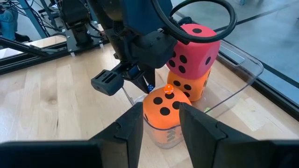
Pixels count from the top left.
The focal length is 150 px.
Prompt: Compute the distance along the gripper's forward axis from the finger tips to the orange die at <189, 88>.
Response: The orange die at <189, 88> is 0.21 m ahead.

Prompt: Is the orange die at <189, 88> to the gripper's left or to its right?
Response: right

